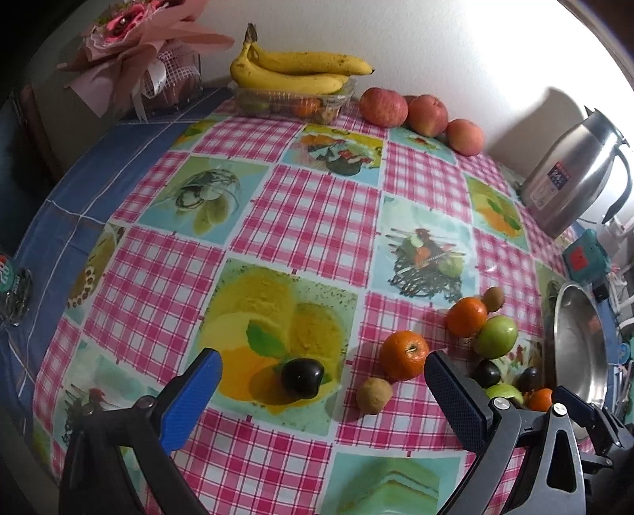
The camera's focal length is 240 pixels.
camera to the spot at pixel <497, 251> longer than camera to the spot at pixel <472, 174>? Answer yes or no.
no
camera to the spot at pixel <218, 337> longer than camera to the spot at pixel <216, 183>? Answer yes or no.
no
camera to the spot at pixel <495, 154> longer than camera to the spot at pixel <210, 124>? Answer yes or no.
yes
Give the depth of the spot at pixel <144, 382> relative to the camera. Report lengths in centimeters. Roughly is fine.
14
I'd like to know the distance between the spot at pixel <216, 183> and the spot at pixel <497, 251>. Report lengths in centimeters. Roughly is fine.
34
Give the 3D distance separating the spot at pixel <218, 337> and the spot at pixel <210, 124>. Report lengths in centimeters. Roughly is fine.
32
